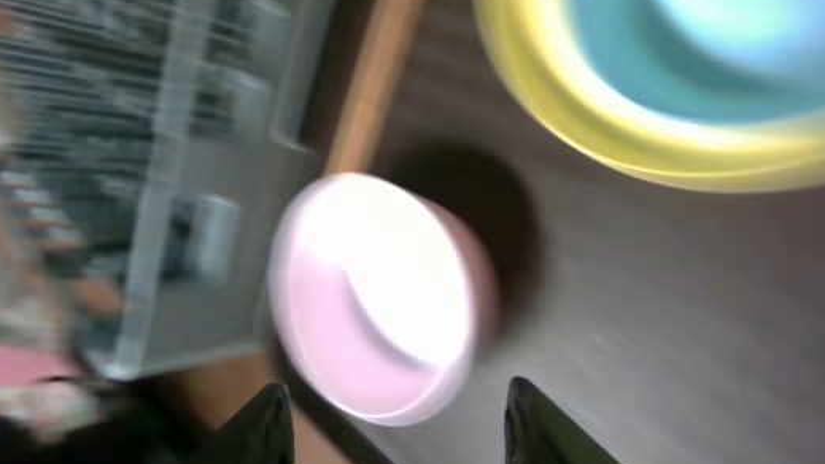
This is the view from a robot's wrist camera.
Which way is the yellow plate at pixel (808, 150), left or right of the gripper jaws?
right

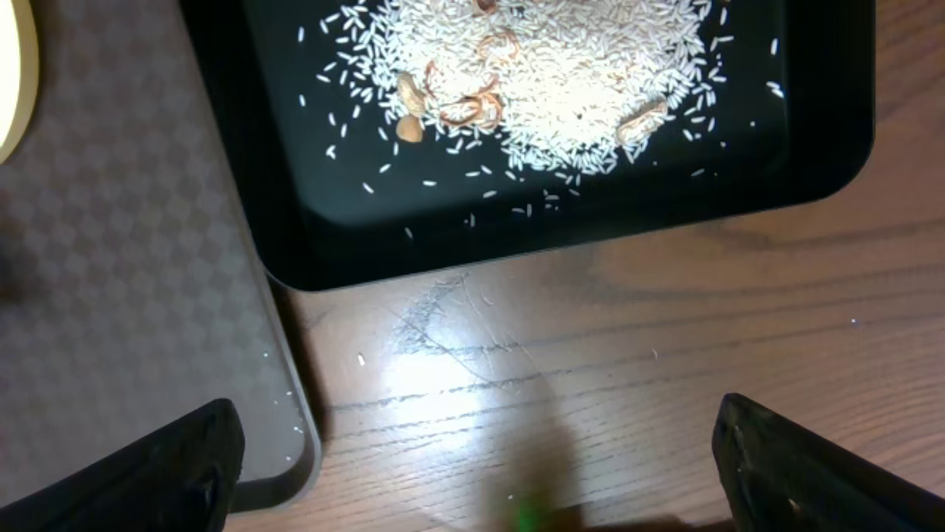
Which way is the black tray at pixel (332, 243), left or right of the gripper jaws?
left

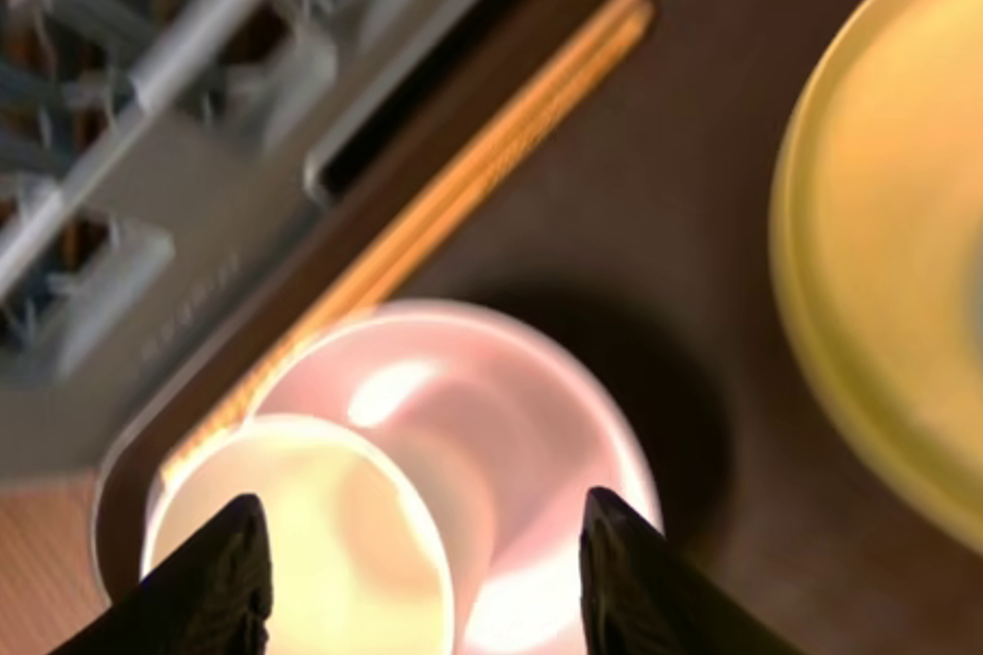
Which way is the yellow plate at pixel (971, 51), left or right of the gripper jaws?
right

